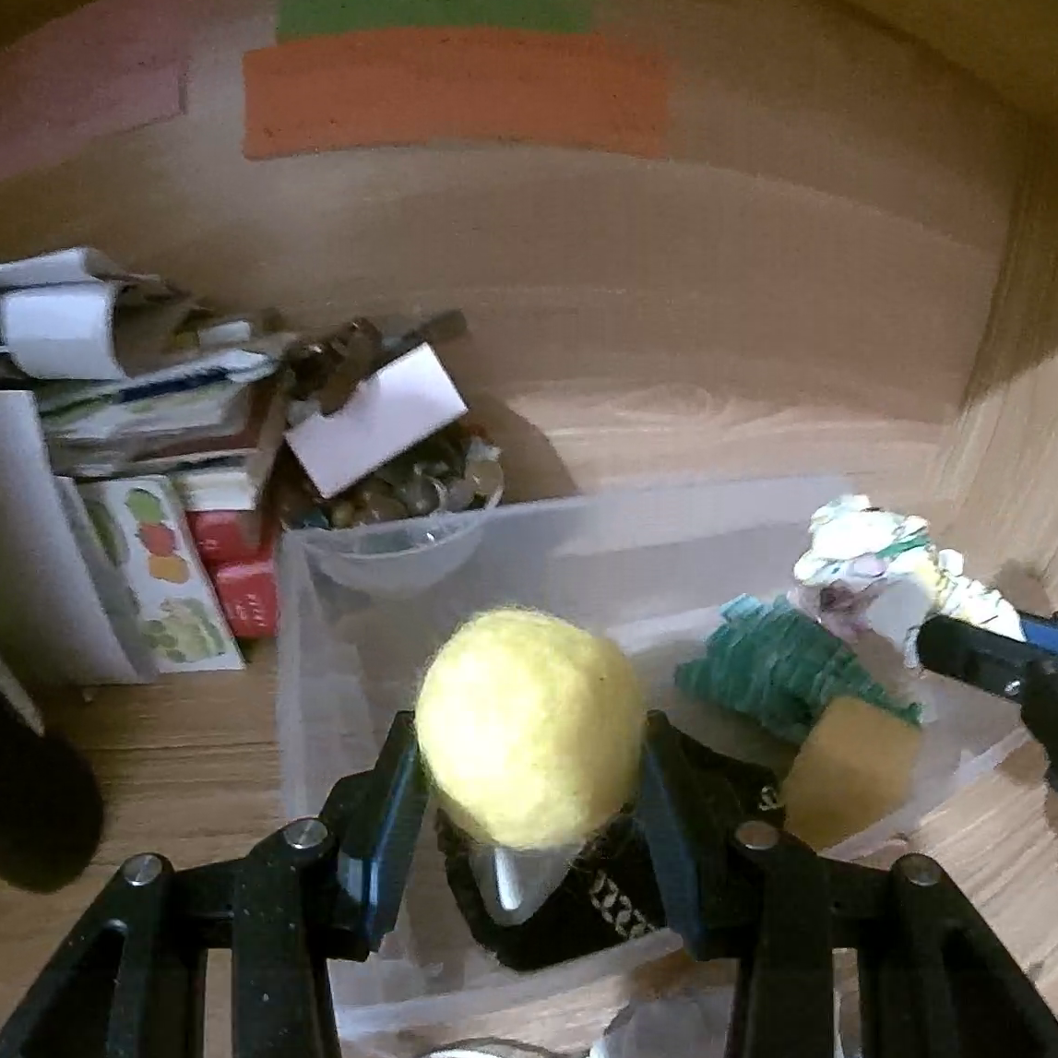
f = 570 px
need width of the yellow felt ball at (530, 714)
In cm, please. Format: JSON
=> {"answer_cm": 4.3}
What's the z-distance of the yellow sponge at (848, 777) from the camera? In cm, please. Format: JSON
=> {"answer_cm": 14.4}
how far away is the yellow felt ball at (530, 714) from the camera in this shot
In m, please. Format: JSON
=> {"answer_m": 0.098}
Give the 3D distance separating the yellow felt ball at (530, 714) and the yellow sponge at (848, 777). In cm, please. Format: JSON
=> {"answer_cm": 11.0}
